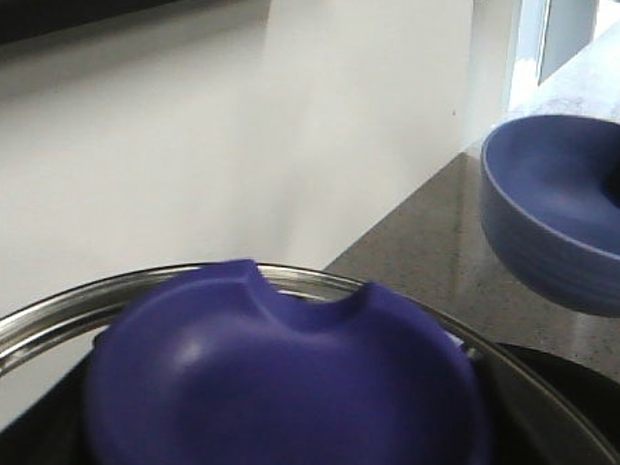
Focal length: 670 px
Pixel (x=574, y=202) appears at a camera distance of 439mm.
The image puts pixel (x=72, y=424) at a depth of 85mm.
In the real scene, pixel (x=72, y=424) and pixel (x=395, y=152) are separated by 662mm, point to point.
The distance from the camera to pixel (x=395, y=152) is 727mm.
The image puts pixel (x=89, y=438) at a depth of 85mm.
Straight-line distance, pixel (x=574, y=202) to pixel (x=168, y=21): 279mm.
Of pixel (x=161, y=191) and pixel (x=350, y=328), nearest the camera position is pixel (x=350, y=328).
